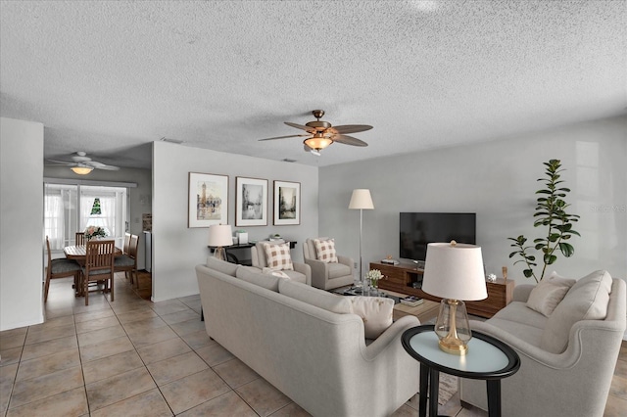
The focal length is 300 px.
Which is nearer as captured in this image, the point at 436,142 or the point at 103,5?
the point at 103,5

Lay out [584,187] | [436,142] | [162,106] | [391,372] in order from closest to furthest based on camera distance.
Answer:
1. [391,372]
2. [162,106]
3. [584,187]
4. [436,142]

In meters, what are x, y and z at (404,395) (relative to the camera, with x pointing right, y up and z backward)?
(0.63, -1.30, -2.09)

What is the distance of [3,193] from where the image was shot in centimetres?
345

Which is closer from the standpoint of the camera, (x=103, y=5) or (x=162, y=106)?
(x=103, y=5)

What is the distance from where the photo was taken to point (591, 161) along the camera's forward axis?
3588 millimetres

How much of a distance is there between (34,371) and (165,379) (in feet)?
3.82

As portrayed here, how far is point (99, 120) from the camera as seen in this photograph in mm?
3551

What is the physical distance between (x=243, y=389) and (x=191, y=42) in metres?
2.50

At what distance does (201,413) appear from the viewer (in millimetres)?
2055

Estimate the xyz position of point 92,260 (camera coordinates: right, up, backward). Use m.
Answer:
(-3.25, -0.77, -4.46)

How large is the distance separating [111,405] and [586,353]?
3007 mm

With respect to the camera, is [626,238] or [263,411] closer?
[263,411]

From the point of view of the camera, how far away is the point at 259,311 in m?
2.21

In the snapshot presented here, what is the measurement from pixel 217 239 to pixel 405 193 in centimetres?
335

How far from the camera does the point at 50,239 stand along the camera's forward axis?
6.46 meters

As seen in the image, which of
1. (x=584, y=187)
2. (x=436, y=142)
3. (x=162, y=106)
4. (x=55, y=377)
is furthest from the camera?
(x=436, y=142)

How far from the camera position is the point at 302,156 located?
229 inches

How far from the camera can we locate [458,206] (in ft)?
15.7

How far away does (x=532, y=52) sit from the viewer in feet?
6.64

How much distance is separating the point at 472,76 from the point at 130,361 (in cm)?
381

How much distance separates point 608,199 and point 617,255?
65cm

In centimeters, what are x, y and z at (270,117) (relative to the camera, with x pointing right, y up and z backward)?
(-49, 103, -345)
